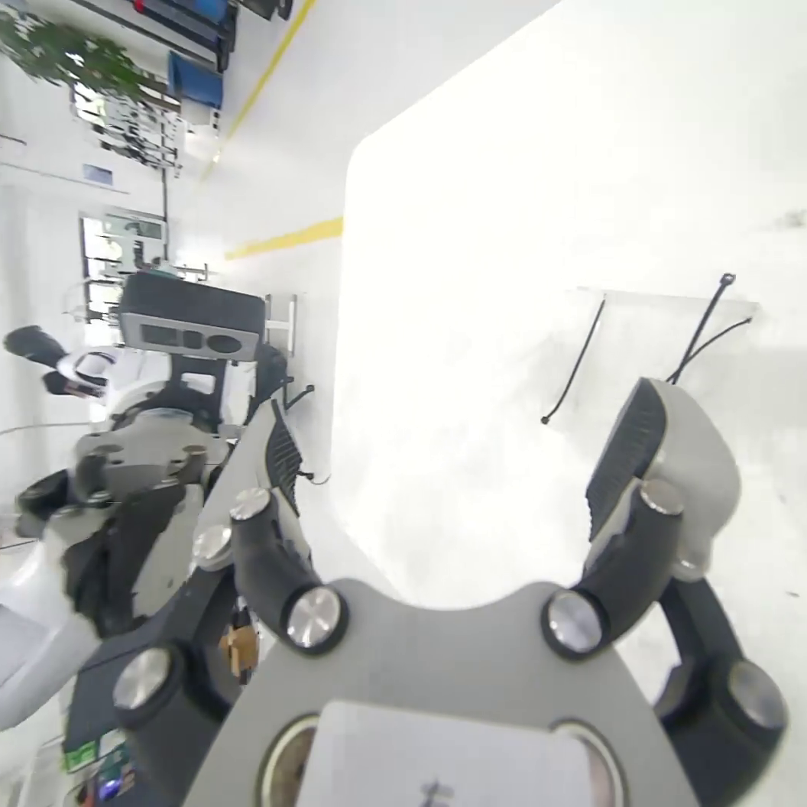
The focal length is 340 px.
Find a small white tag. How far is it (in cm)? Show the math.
Pixel: (372, 755)
Endpoints: (311, 754), (586, 754)
Size in the image = 586 - 311 = 275 px
True size ~ 3.7 cm
Depth = focal length * true size / size in the image = 340 * 3.7 / 275 = 4.6 cm
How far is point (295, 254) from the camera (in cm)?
266.1
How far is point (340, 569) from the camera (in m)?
2.193
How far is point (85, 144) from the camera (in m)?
4.557
